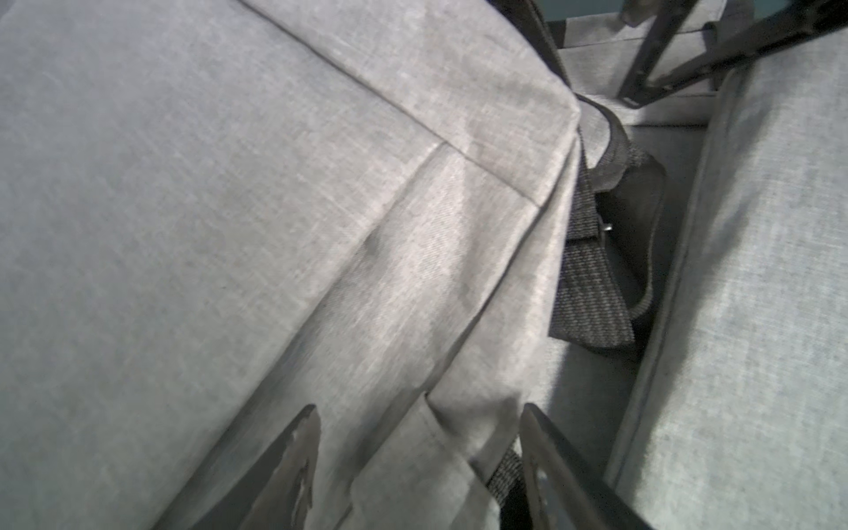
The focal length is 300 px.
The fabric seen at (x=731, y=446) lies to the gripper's right.
